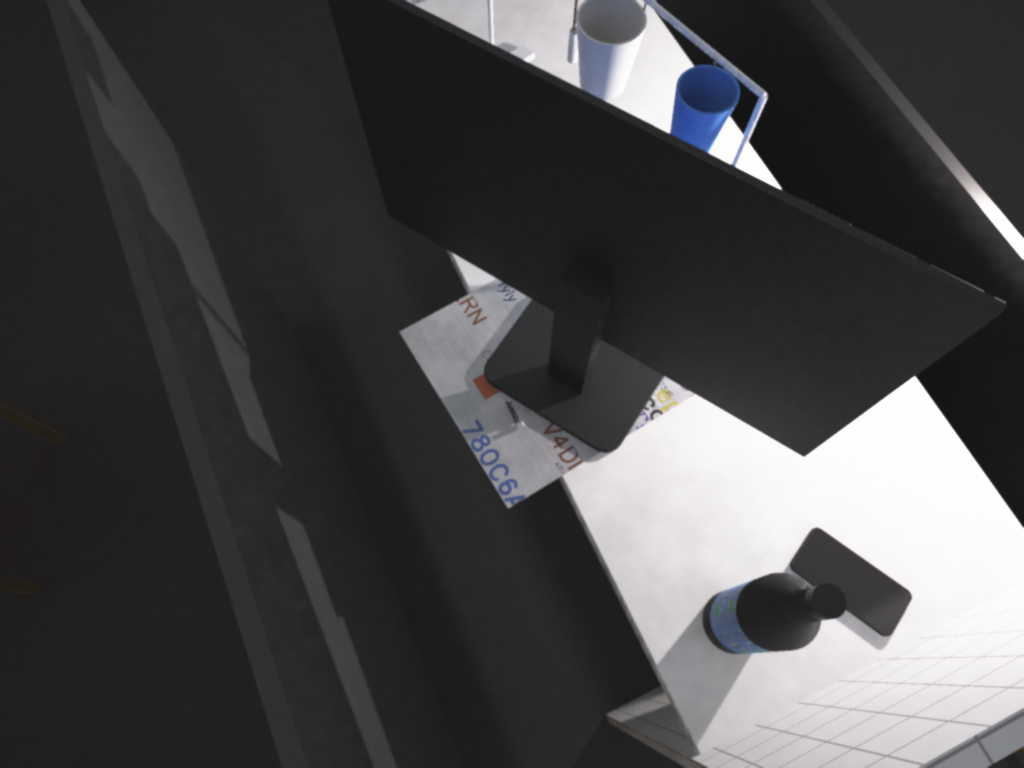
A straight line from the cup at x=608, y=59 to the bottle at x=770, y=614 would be 24.7 inches long.
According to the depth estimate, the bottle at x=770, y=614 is 27.9 inches from the camera.
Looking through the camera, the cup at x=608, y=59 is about 33.1 inches away.
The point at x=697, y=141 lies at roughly 32.6 inches from the camera.
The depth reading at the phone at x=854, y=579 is 36.3 inches.
